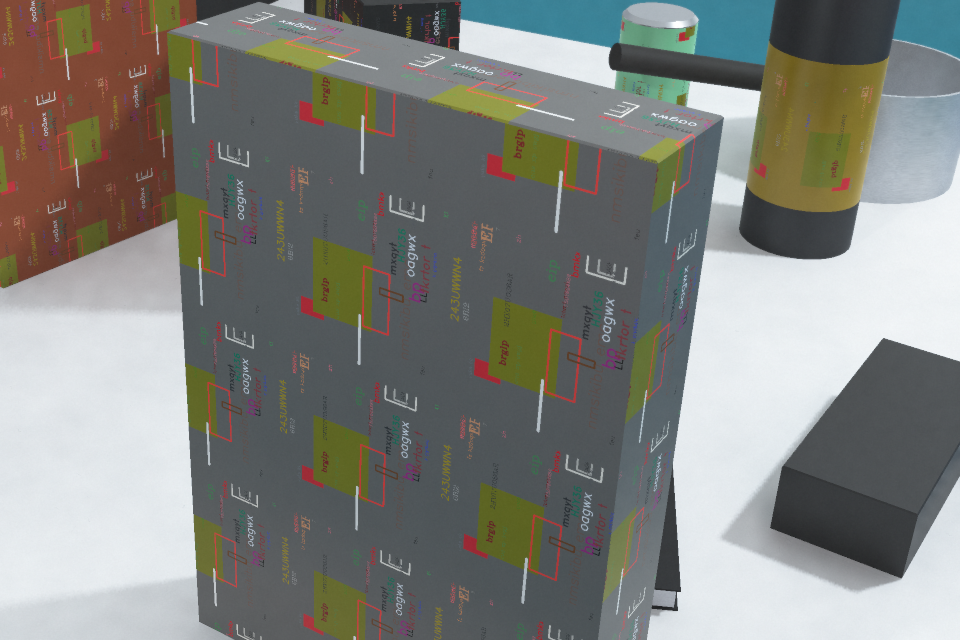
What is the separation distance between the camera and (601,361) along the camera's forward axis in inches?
18.84

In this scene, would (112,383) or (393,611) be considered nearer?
(393,611)

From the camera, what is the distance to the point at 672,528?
0.731m

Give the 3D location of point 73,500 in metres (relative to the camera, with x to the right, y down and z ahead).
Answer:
(-0.219, 0.097, 0.746)

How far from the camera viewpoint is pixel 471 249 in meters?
0.490

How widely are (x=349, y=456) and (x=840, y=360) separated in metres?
0.468

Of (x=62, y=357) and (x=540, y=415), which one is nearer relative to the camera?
(x=540, y=415)

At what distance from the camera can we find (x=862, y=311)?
39.04 inches

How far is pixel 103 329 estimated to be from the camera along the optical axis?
2.982 ft

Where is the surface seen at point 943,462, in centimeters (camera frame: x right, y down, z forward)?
(25.1, 7.7, 74.9)

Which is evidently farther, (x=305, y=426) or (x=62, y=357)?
(x=62, y=357)

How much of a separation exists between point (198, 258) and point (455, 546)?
0.157 meters

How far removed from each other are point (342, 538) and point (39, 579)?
0.193 metres

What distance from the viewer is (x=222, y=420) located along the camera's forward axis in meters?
0.598

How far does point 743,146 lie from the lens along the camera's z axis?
1267mm

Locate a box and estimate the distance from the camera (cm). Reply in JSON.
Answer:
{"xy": [427, 333], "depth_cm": 51.6}

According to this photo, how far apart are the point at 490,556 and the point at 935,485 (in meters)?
0.301

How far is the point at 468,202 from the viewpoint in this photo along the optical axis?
1.582ft
